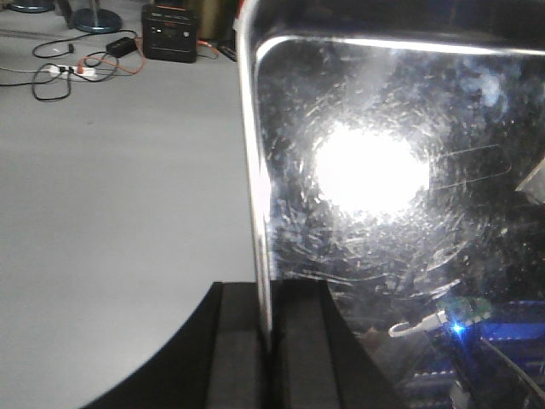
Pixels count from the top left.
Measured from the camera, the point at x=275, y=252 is 0.157 m away.
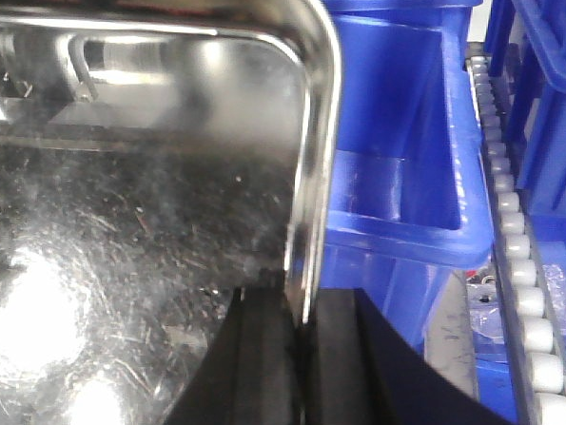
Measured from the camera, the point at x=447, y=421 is 0.069 m away.
